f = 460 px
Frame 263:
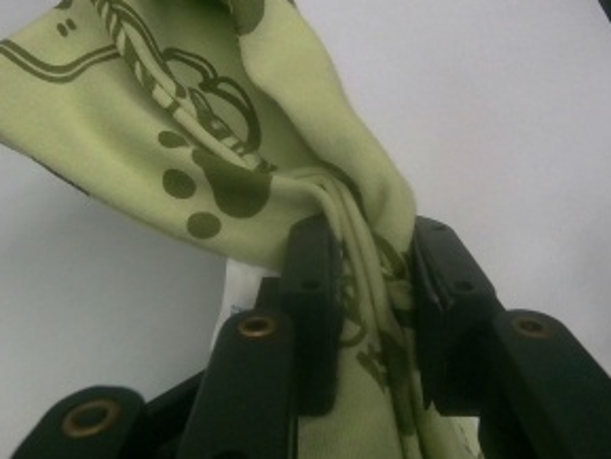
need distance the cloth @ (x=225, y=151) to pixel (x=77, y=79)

0.033 metres.

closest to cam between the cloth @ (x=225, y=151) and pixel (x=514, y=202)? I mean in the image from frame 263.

The cloth @ (x=225, y=151).

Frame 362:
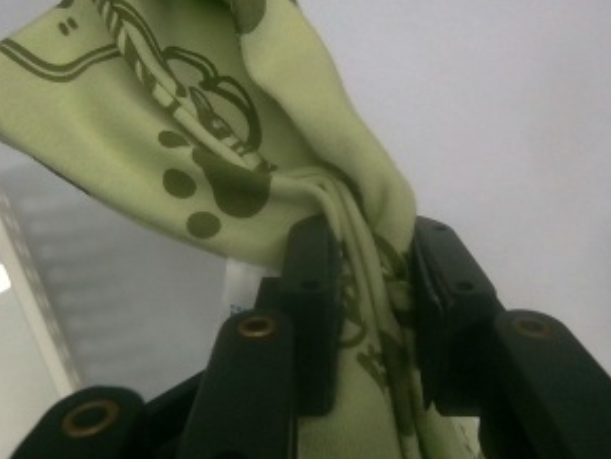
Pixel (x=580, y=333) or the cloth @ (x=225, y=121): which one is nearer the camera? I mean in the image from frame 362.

The cloth @ (x=225, y=121).

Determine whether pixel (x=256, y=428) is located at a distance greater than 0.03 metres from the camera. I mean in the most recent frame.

Yep.

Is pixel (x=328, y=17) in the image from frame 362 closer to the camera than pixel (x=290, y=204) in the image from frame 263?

Nope.

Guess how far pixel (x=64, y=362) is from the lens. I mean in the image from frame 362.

0.202 metres.

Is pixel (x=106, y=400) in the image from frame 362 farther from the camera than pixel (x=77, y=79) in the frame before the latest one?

Nope.

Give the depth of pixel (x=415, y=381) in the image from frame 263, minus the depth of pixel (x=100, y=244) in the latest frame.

-0.183 metres.

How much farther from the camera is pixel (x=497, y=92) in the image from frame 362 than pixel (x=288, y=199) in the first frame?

0.269 metres.

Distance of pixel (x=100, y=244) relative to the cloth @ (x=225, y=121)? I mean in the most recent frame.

0.186 metres.

